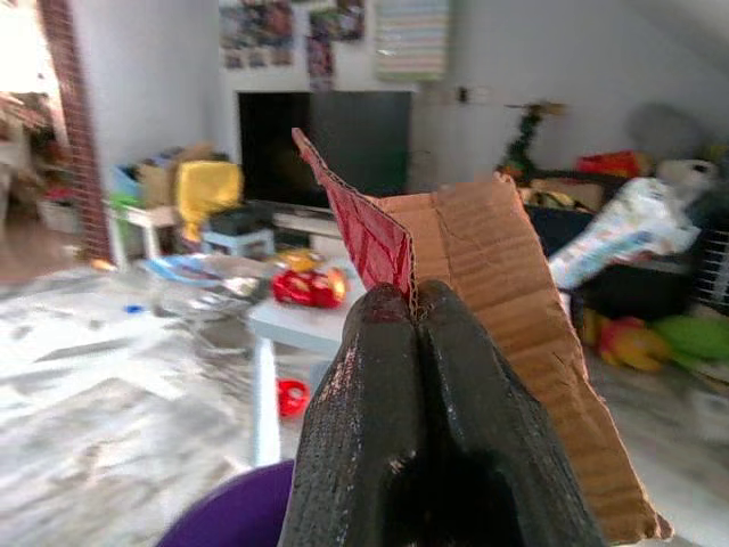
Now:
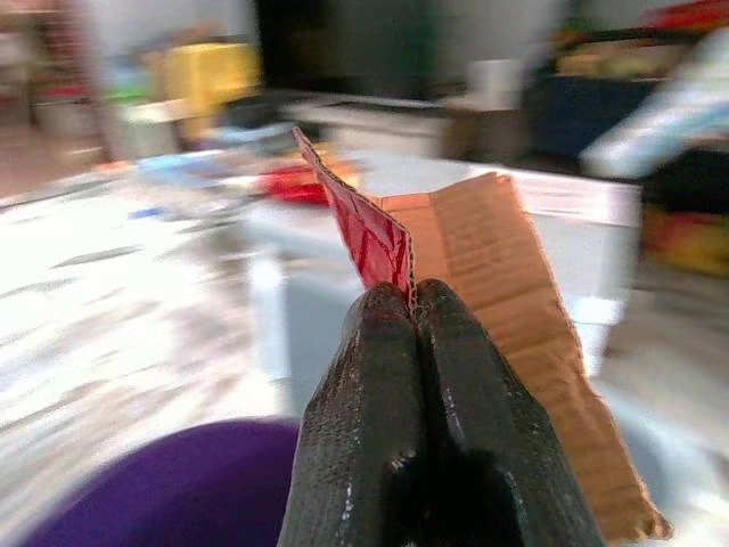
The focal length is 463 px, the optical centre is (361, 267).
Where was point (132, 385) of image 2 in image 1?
[121, 477]
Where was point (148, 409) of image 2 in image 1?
[138, 500]
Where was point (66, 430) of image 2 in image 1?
[52, 524]
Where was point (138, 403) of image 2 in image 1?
[128, 495]
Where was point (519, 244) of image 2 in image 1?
moved
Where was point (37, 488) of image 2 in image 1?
out of view
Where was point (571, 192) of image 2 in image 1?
hidden
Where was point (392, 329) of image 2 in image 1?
on the gripper
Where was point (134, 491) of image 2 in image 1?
[236, 508]
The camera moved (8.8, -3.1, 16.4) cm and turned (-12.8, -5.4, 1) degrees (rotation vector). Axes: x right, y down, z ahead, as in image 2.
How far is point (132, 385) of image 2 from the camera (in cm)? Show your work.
Match in image 1: (121, 477)
Lens distortion: small
Corrected for the turn = (121, 477) rotated by (12.8, 5.4, -1) degrees = (191, 359)
Disparity in x = 191 - 132 = 59 px
Pixels from centre = 191 - 361 = -170 px
Depth = (focal length · move right - pixels from centre · move ahead) / disparity = (463 · 8.8 - (-170) · 16.4) / 59 = (4074.4 - (-2788)) / 59 = 6862.4 / 59 = 116.3 cm
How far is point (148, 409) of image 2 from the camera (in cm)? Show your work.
Match in image 1: (138, 500)
Lens distortion: small
Corrected for the turn = (138, 500) rotated by (12.8, 5.4, -1) degrees = (207, 379)
Disparity in x = 207 - 148 = 59 px
Pixels from centre = 207 - 361 = -154 px
Depth = (focal length · move right - pixels from centre · move ahead) / disparity = (463 · 8.8 - (-154) · 16.4) / 59 = (4074.4 - (-2525.6)) / 59 = 6600 / 59 = 111.9 cm
